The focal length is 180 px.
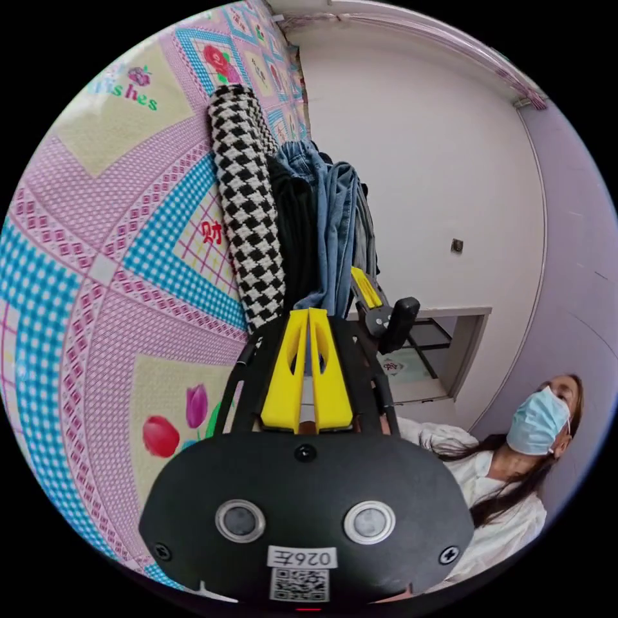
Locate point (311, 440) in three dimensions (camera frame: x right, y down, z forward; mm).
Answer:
(0, 40, 50)

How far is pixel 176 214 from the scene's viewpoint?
110mm

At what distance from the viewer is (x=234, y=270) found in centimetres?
19.5

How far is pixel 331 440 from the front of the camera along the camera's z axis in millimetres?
49

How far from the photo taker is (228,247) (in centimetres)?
18.2

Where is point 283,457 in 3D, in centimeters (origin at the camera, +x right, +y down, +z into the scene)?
(-0.9, 4.3, 4.5)

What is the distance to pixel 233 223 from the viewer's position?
16.2cm

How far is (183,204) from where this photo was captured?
114 millimetres

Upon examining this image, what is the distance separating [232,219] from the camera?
0.528ft

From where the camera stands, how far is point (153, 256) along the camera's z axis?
3.99 inches

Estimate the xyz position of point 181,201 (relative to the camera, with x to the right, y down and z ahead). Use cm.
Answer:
(-11.0, -9.6, 11.2)

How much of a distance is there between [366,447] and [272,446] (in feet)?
0.097

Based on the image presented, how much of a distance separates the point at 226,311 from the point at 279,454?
172 mm

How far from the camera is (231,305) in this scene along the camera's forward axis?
7.68 inches
